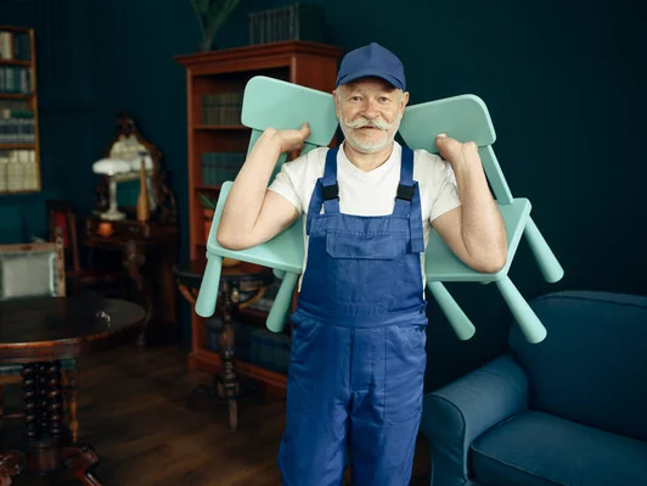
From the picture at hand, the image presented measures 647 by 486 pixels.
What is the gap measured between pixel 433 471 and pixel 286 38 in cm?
227

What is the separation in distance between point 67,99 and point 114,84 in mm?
532

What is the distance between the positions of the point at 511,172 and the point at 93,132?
3882 millimetres

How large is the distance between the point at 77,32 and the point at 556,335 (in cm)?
465

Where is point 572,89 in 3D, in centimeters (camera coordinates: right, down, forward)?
(104, -64, 286)

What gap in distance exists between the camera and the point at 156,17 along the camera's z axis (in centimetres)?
493

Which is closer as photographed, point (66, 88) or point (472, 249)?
point (472, 249)

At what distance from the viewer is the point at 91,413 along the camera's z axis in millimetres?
3607

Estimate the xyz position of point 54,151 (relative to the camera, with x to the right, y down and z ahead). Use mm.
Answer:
(-2303, -780, 5772)

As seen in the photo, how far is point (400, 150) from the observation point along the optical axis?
1798mm

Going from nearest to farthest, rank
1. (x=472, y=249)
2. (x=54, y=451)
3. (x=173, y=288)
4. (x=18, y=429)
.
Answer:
(x=472, y=249) < (x=54, y=451) < (x=18, y=429) < (x=173, y=288)

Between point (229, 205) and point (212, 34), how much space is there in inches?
104

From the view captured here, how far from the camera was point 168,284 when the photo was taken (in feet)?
16.2

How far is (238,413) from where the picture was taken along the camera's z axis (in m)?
3.63

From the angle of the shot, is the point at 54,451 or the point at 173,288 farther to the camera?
the point at 173,288

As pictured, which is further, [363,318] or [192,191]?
[192,191]

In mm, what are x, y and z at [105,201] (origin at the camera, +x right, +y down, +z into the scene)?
(-1700, -322, 5263)

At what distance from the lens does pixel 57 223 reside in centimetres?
526

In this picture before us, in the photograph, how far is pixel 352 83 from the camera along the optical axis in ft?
5.58

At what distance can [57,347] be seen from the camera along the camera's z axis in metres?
2.42

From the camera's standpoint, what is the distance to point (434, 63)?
3307 mm

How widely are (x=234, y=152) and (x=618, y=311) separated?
8.17 ft

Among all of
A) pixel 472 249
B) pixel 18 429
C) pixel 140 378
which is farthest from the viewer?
pixel 140 378
